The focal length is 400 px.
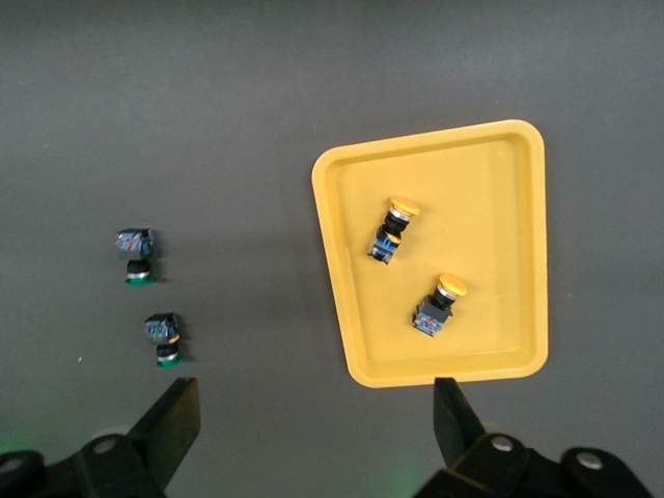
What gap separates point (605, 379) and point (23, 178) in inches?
33.35

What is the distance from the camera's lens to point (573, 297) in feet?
1.68

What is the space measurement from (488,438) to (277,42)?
469mm

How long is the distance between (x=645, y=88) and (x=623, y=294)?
24.4 cm

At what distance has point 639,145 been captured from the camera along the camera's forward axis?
44.9cm

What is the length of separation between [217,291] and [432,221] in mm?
311

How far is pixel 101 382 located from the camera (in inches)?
25.55

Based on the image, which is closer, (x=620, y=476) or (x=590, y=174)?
(x=620, y=476)

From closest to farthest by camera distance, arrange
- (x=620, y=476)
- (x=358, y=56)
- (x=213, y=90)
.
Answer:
(x=620, y=476) < (x=358, y=56) < (x=213, y=90)

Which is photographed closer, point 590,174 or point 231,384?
point 590,174

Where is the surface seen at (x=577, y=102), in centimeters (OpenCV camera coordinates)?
(27.0, -16.5, 44.3)

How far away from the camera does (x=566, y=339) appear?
1.745ft

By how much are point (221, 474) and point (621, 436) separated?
62.4cm

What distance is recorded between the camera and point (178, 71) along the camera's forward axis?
1.583 feet

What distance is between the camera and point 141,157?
0.52 m

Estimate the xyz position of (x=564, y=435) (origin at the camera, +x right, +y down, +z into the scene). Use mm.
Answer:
(334, 268, 577)

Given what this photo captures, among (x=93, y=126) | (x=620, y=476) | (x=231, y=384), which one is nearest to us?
(x=620, y=476)

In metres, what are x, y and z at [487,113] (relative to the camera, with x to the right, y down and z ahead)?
(0.174, -0.157, 0.457)

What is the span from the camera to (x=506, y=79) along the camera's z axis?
444mm

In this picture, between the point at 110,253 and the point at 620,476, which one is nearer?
the point at 620,476

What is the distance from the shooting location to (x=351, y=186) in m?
0.50

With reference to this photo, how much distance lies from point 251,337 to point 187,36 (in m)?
0.40

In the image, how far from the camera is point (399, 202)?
0.47m
